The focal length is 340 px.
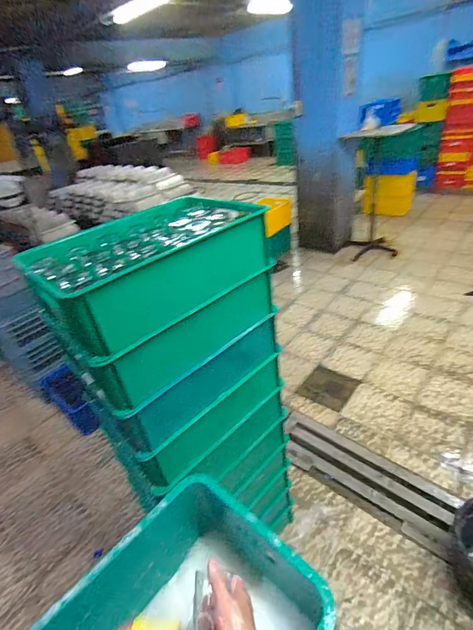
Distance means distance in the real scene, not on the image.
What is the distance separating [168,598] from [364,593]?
93.4 cm

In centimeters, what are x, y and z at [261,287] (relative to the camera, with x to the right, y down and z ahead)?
(6.0, -6.8, 83.3)

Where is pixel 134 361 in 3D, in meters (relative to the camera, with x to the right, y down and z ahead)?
(-0.197, 0.091, 0.656)

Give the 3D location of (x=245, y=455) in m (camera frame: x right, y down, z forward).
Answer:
(0.028, 0.425, 1.020)

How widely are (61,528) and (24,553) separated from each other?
162mm

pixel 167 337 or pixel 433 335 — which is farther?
pixel 433 335

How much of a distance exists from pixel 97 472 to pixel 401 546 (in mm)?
1515

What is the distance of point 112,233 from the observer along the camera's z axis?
2.768 ft

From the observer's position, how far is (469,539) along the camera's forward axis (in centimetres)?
128.1

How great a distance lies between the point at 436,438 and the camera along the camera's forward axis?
182.1 centimetres

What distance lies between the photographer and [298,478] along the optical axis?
5.497 feet

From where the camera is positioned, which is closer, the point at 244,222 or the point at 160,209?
the point at 244,222

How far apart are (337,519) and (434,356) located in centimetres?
130.6

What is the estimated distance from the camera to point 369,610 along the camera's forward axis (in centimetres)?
123.5

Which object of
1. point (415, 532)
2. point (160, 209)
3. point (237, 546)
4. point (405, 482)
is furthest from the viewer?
point (405, 482)

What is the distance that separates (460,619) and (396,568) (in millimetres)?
227

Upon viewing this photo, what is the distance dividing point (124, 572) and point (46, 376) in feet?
6.23

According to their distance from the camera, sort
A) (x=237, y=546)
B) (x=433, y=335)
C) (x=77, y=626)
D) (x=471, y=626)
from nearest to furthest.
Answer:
(x=77, y=626) < (x=237, y=546) < (x=471, y=626) < (x=433, y=335)

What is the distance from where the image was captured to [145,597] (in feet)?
2.40

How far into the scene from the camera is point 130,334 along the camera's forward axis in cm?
64.0

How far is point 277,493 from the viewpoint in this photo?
4.175 feet

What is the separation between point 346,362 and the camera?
2.32 meters

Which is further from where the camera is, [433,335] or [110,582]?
[433,335]
